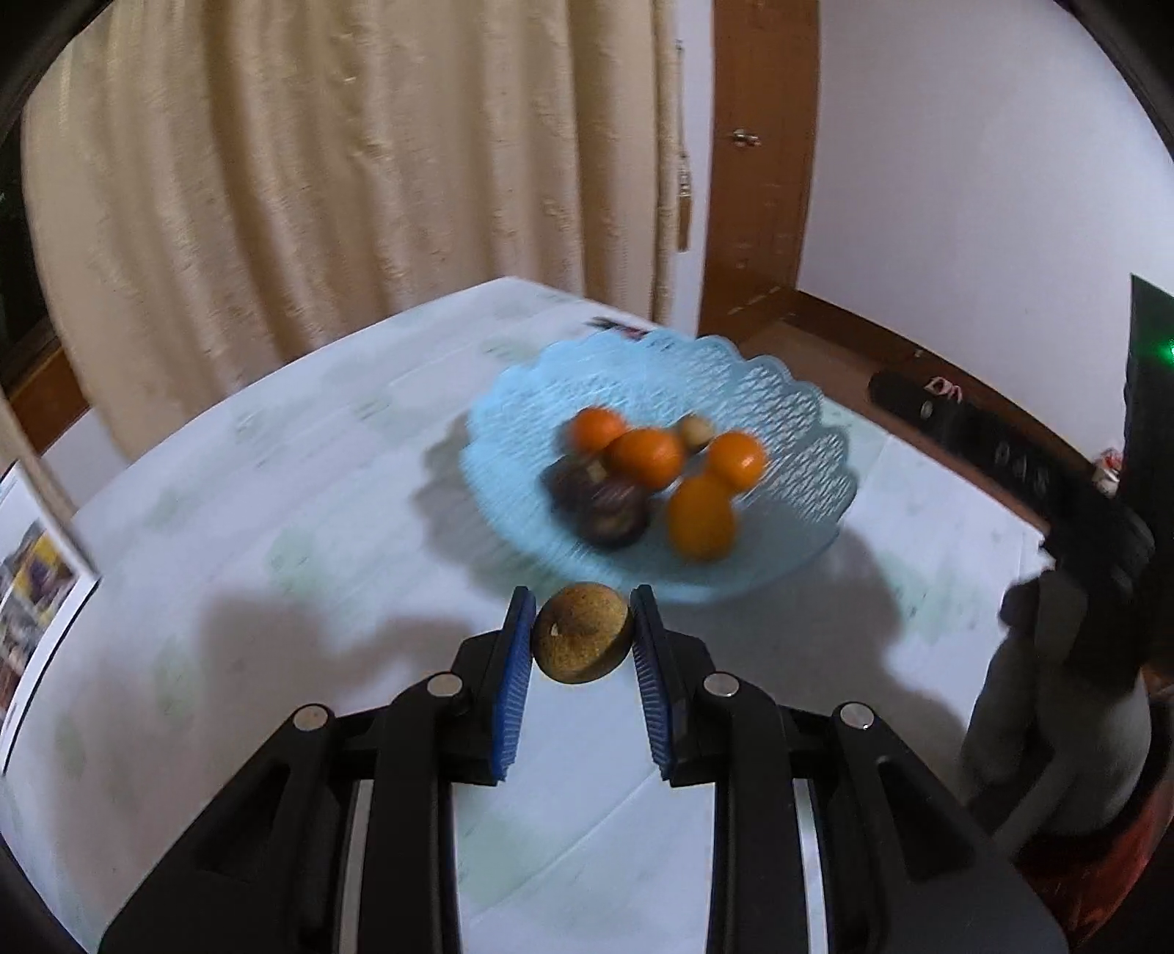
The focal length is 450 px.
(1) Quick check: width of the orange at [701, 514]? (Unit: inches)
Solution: It's about 1.4 inches across.
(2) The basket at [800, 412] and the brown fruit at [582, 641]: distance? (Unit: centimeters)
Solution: 22.1 centimeters or so.
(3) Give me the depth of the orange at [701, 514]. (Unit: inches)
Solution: I'd estimate 8.6 inches.
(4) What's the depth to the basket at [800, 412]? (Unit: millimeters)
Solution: Somewhere near 257 millimeters.
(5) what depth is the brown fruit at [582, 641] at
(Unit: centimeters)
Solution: 10.5 centimeters or so.
